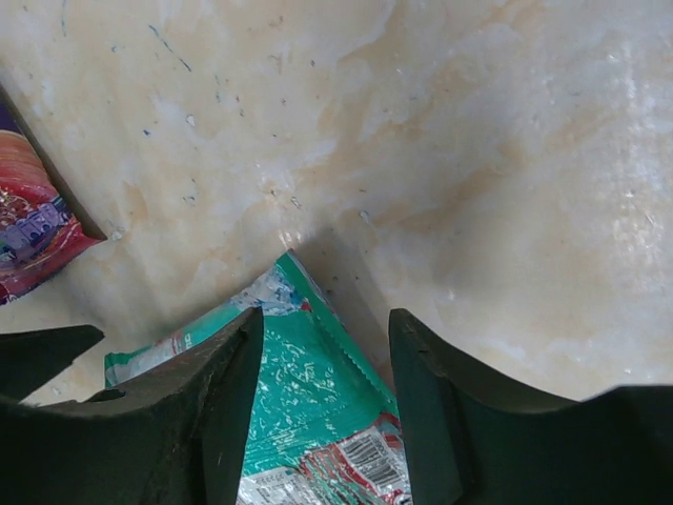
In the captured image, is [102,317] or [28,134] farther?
[102,317]

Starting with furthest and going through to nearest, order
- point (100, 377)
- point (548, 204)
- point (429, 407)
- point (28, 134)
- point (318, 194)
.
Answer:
point (100, 377) > point (28, 134) > point (318, 194) > point (548, 204) > point (429, 407)

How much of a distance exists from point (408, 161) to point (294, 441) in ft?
0.409

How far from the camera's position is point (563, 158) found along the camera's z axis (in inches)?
5.08

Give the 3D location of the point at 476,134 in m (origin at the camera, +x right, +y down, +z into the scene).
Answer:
(0.046, -0.040, 0.135)

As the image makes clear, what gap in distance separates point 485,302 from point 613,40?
0.092 m

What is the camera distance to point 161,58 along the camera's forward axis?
0.166 meters

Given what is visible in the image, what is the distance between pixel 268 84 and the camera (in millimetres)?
154

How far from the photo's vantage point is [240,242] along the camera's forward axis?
0.617ft

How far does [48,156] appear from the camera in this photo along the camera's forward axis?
0.690ft

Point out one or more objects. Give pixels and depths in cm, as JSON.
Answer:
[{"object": "teal packet", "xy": [305, 409], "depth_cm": 17.0}]

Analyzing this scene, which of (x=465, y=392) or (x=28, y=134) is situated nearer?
(x=465, y=392)

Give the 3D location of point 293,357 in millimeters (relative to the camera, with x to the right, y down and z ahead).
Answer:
(-17, 41, 166)

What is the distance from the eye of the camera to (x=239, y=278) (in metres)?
0.197

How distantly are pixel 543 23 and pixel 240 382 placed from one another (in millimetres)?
132

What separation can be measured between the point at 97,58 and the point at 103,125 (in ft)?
0.094

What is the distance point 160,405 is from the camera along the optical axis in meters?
0.064

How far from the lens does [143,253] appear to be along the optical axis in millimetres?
214
